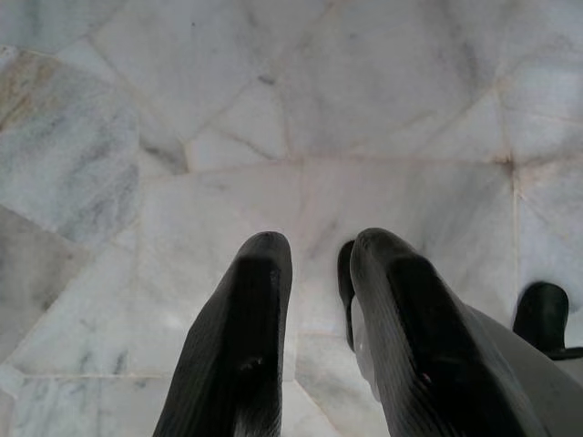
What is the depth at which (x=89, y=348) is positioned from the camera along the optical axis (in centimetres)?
71.3

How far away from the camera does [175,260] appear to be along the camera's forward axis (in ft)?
2.302

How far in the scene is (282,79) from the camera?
700mm

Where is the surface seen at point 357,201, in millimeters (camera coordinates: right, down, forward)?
(116, -29, 669)

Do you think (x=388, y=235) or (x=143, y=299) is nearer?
(x=388, y=235)

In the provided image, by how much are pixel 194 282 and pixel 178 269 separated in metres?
0.040

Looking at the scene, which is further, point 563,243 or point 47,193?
point 47,193

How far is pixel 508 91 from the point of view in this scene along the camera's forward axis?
2.157 feet

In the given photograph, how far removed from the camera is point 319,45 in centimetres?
69.7

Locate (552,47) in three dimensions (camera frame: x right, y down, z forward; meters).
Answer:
(0.463, -0.303, 0.656)

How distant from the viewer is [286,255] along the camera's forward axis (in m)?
0.086

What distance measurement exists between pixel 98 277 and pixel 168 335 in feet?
0.589

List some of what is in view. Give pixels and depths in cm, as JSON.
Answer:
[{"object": "pale stone floor", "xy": [272, 110], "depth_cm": 69.8}]

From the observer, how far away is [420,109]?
0.670 m

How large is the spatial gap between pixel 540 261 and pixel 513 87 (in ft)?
1.021

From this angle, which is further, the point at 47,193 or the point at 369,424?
the point at 47,193

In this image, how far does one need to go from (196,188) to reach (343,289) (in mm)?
335

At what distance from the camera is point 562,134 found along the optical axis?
641mm
